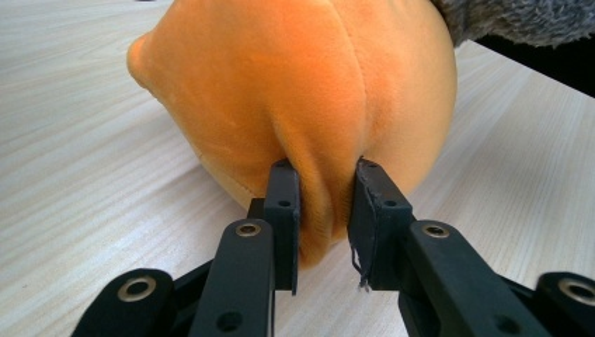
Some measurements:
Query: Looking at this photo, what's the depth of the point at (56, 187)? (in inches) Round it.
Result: 6
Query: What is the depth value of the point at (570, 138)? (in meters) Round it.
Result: 0.25
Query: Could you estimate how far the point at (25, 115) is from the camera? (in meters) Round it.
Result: 0.17
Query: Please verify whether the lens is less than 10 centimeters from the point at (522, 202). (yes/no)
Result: no
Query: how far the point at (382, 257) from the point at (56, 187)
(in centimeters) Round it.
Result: 16
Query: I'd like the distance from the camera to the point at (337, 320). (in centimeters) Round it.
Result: 13
